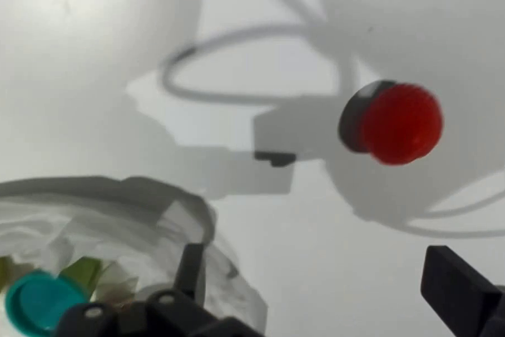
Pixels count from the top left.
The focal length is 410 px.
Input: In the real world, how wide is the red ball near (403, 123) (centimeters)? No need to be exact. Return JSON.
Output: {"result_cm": 5}
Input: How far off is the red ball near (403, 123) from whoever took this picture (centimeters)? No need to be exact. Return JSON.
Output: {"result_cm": 22}
